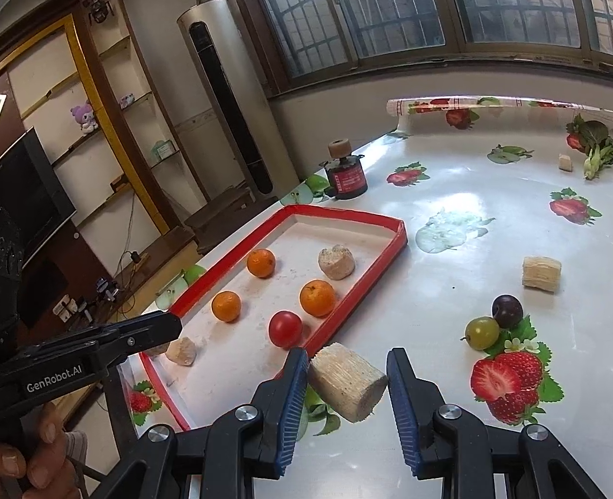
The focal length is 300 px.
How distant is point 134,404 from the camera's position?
25.3 cm

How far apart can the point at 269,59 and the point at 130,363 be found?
2.145m

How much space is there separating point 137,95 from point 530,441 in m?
2.315

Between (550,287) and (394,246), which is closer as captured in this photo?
(550,287)

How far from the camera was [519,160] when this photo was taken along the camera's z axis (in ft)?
1.287

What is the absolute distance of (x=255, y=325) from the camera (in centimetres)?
31.1

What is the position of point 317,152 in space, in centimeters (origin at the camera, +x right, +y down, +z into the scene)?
(7.0, -70.3, 210.3)

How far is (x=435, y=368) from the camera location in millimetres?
198

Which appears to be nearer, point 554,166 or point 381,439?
point 381,439

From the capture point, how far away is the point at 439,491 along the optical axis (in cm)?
12.5

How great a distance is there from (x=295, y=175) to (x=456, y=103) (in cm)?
179.5

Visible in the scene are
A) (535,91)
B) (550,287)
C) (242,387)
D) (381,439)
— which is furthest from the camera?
(535,91)

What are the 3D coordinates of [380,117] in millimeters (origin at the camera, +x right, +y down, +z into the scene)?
(392, -753, 1544)

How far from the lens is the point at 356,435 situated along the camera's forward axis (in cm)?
18.1

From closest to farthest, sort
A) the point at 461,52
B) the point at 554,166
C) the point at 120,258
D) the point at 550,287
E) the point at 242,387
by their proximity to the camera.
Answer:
the point at 550,287, the point at 242,387, the point at 554,166, the point at 461,52, the point at 120,258

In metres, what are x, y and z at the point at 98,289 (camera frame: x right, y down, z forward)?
(-1.327, 0.209, 1.549)

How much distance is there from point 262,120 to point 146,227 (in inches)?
43.67

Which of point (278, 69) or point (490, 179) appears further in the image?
point (278, 69)

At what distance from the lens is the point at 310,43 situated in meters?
1.788

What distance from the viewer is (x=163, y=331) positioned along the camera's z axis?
17.1 cm

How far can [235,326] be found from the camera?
1.050 feet

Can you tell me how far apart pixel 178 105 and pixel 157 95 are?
27.6 cm

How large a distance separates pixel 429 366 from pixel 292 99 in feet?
6.835
